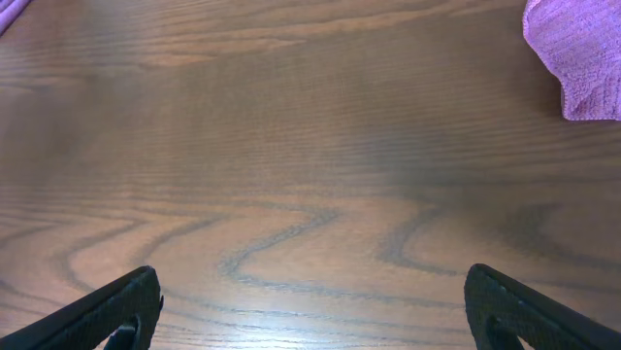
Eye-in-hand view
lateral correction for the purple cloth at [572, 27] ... right: 20.6 centimeters
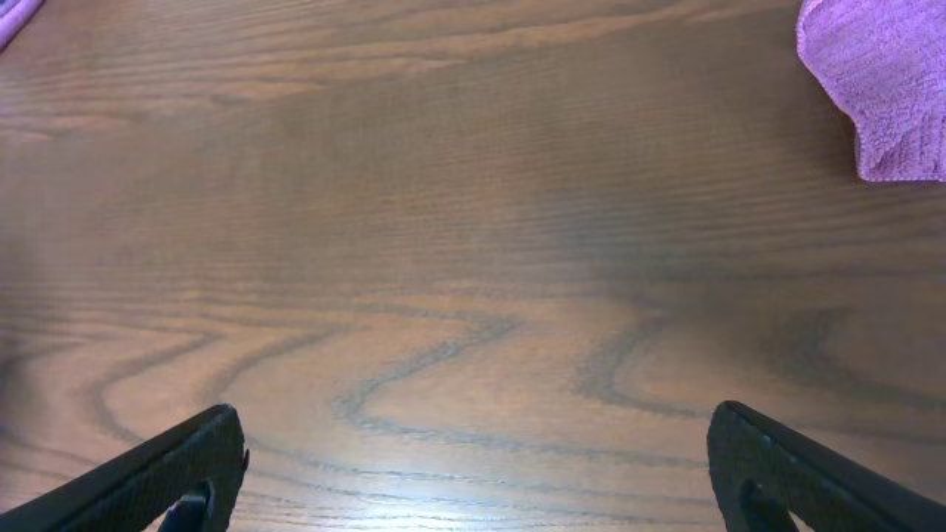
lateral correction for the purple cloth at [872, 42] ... right: 20.6 centimeters
